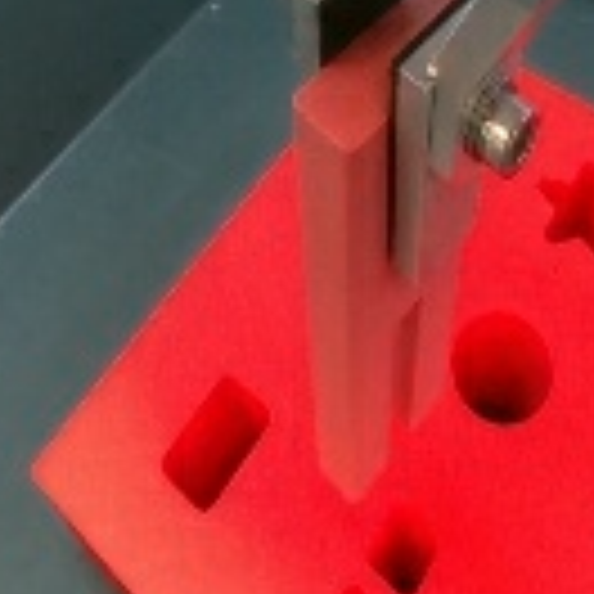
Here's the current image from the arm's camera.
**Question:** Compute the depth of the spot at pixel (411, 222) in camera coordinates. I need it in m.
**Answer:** Somewhere near 0.133 m.

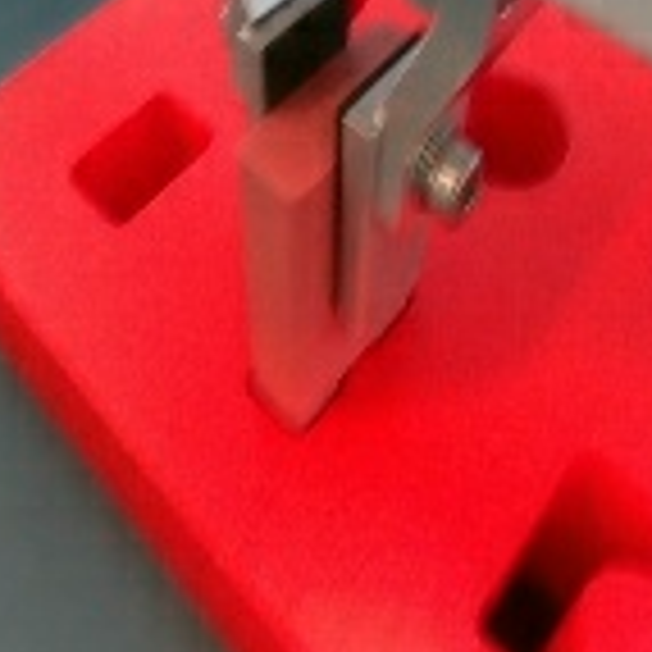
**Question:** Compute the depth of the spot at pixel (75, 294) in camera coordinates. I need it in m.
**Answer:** Somewhere near 0.171 m.

